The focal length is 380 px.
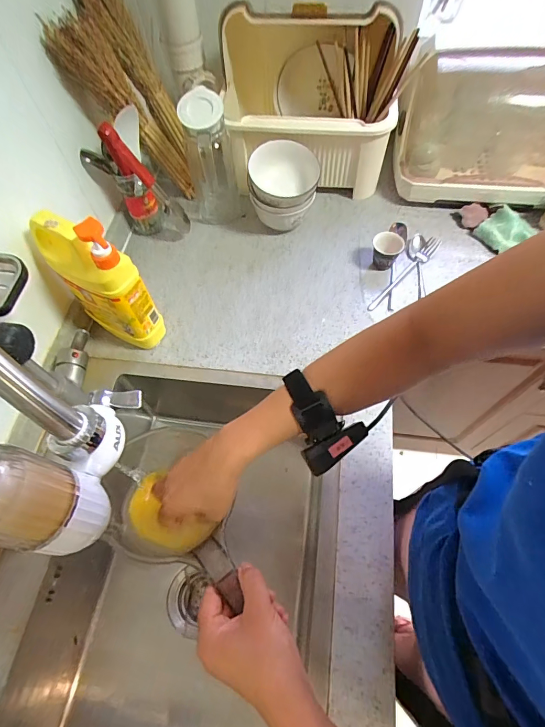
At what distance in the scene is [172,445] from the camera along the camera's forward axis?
1.657 ft

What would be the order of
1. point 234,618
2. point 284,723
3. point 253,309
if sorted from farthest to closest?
point 253,309 → point 234,618 → point 284,723

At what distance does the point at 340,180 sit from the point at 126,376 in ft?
1.984

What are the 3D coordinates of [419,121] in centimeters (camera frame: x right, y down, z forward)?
(30.4, -50.0, 79.5)

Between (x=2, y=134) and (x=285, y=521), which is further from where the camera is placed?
(x=285, y=521)

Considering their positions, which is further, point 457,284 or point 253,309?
point 253,309

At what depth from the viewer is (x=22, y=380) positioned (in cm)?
27.2

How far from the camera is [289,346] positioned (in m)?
0.657

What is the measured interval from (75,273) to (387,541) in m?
0.555

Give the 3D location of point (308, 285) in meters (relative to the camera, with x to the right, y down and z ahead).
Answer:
(0.068, -0.146, 0.718)

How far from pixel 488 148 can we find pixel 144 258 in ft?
2.363

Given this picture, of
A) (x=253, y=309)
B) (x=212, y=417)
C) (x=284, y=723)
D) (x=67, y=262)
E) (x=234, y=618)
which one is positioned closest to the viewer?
(x=284, y=723)

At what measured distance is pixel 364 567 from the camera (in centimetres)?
49.4

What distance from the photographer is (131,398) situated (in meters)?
0.345

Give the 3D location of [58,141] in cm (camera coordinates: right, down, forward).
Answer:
(-32.5, -33.8, 58.5)

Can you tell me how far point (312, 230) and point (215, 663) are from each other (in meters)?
0.685

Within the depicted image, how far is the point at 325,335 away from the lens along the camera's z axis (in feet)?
2.192

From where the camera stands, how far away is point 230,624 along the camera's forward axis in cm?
34.4

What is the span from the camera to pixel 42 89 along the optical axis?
545mm

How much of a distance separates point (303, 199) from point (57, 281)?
0.441 meters

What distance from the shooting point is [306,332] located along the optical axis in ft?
2.212

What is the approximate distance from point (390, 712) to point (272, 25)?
1064 mm

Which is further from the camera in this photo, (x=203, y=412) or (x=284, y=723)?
(x=203, y=412)
